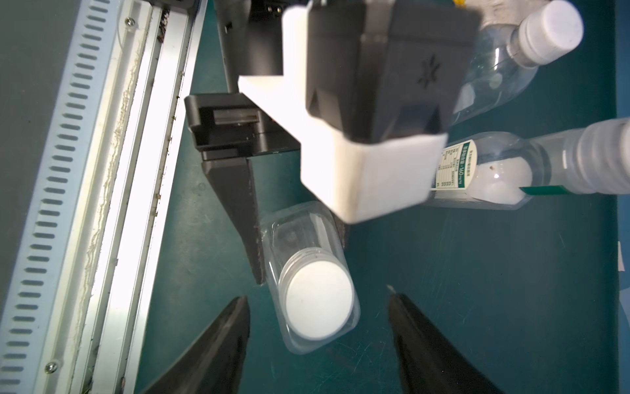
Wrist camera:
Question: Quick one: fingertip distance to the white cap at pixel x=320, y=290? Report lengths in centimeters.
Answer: 1.8 centimeters

